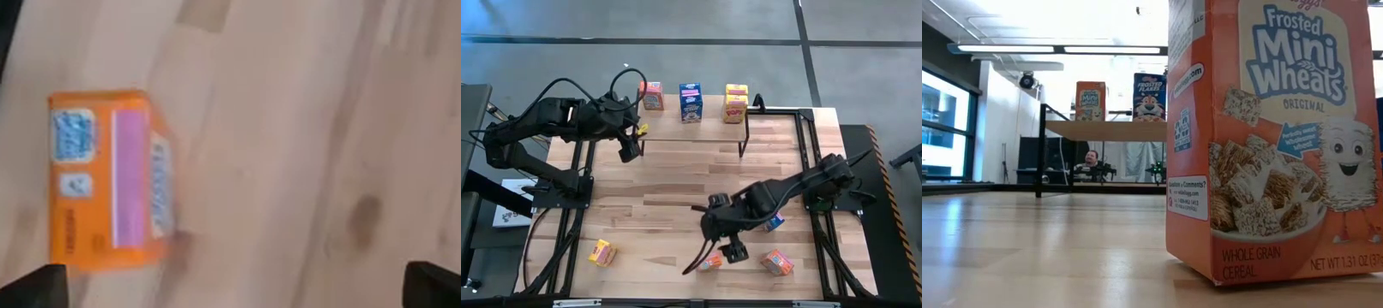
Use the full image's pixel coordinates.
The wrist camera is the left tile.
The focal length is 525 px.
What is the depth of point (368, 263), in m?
0.323
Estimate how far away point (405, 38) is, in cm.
32.7
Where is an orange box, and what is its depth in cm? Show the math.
Pixel: (110, 181)
Edge pixels: (112, 91), (112, 269)
Size in pixels = 269 - 91 = 178 px
True size ~ 7.1 cm
Distance = focal length * true size / size in pixels = 525 * 7.1 / 178 = 20.9 cm
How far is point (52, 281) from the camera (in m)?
0.099
